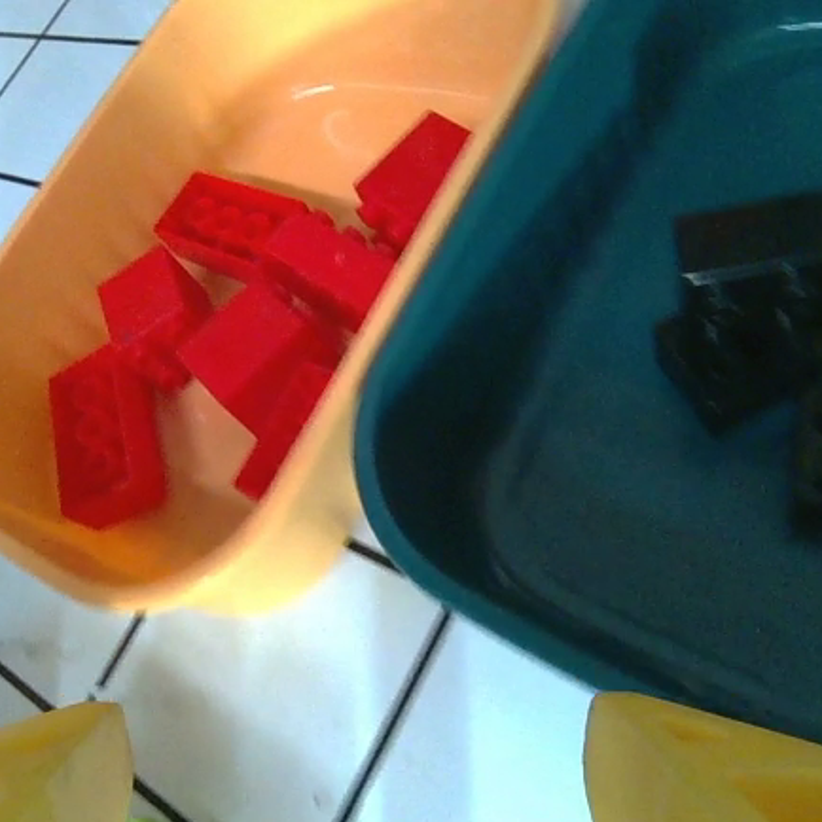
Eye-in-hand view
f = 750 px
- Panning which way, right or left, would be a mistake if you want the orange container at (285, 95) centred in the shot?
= right
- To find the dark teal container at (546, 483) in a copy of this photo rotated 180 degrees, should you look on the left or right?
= left
